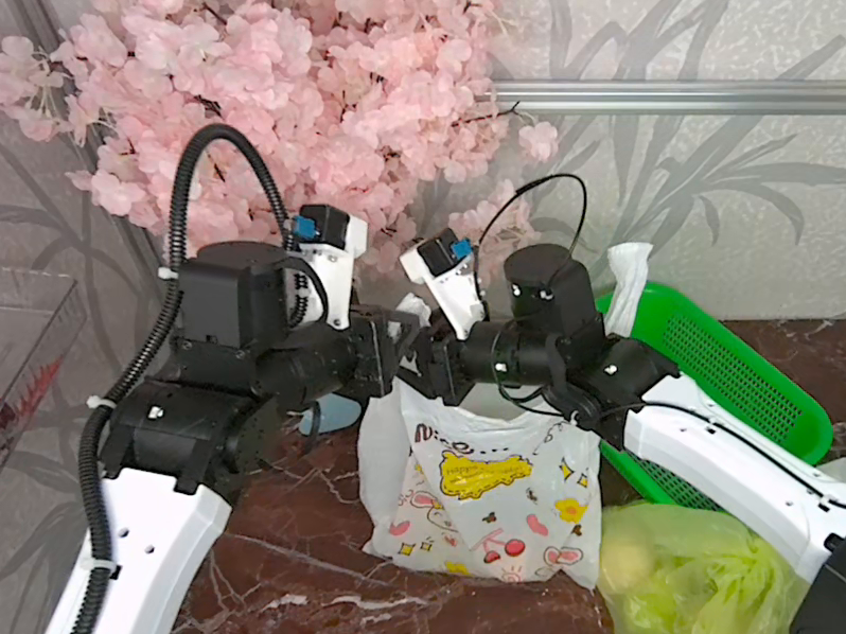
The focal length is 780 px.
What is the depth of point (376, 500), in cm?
87.4
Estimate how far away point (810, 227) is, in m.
1.149
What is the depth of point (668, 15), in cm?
91.4
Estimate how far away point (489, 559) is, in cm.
89.0
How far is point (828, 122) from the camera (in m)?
1.025
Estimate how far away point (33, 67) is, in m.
0.708
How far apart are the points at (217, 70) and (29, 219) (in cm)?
46.2
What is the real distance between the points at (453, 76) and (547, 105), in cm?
27.4
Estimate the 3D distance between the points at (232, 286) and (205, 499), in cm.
13.0
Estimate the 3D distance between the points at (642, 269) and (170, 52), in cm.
43.8
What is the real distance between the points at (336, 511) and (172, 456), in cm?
57.6
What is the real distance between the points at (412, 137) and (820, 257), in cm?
70.9
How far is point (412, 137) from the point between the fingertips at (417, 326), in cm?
19.7
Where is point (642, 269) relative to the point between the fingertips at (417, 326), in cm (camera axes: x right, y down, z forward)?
21.1, -5.9, 6.0
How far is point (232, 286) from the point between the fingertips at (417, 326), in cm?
23.1
